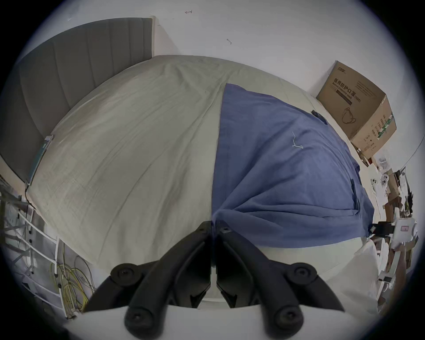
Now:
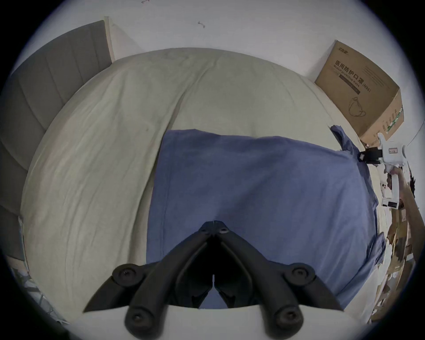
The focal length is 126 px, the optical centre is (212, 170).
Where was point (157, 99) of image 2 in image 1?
[207, 82]
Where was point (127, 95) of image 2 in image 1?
[185, 77]
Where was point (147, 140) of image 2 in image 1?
[207, 95]
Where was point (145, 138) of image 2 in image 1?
[205, 94]
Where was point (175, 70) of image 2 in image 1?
[213, 71]
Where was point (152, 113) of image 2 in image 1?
[206, 87]
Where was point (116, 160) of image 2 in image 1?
[189, 98]
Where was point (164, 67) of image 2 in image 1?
[204, 68]
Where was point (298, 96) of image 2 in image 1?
[293, 99]
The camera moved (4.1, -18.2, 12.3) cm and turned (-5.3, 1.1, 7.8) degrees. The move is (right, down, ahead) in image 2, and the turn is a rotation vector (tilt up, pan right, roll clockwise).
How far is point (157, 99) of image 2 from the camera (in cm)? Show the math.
In image 1: (207, 82)
Lens distortion: too large to triangulate
Depth by eye ≈ 20.3 cm
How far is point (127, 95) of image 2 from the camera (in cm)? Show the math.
In image 1: (185, 77)
Lens distortion: too large to triangulate
Depth by eye ≈ 20.7 cm
